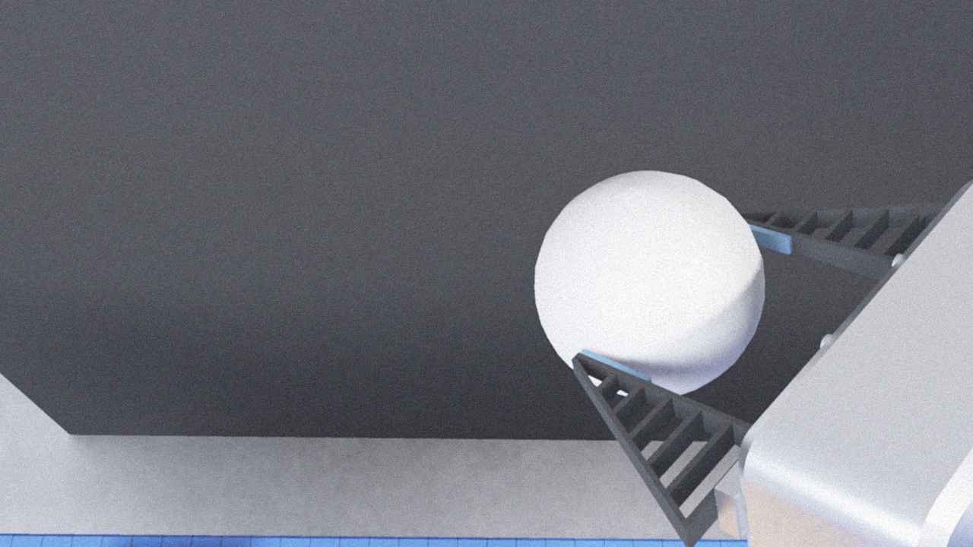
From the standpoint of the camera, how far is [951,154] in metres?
0.659

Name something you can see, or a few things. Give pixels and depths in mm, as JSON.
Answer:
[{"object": "ball", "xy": [651, 279], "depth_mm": 260}]

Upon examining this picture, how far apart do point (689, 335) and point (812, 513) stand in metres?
0.074

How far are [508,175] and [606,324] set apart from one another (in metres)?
0.426

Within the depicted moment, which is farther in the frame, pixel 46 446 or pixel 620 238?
pixel 46 446

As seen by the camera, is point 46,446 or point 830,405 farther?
point 46,446

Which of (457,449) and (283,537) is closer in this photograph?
(283,537)

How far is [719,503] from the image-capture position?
0.221m

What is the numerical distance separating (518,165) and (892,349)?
0.471m

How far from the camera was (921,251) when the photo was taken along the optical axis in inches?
9.32

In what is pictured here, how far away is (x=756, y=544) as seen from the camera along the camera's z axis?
0.217 metres

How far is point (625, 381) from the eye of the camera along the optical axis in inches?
10.25

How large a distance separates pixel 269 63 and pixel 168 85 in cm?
6.8

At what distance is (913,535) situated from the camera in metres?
0.181

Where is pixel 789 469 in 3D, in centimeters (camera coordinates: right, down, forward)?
(6.1, 3.9, 19.8)

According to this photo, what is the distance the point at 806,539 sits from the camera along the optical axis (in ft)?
0.665

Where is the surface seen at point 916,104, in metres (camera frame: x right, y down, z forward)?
(0.264, -0.104, 0.610)

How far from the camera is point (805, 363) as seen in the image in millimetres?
990
